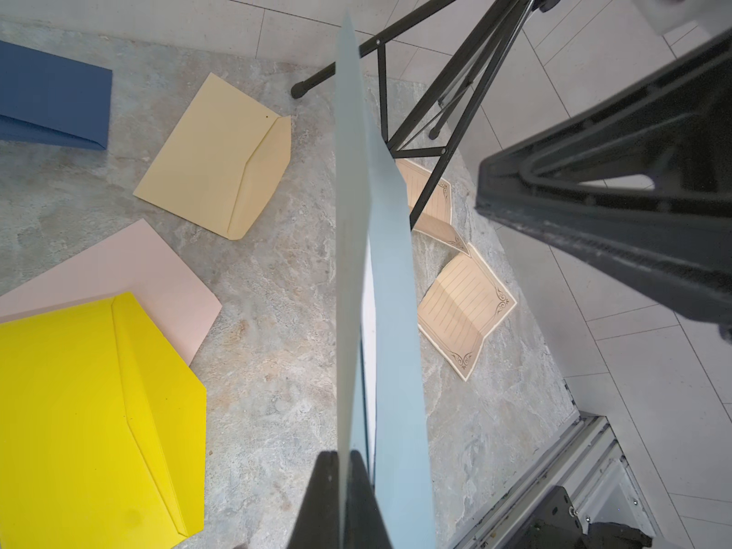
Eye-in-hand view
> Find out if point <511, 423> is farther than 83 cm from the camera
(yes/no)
no
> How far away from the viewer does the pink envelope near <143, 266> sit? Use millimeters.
I'd say 302 mm.
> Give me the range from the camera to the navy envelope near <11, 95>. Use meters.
0.287 m from the camera.
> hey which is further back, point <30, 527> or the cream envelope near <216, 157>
Looks like the cream envelope near <216, 157>.
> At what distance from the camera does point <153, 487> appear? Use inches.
It's 9.7 in away.
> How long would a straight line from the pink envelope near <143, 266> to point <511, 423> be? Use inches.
21.9 in
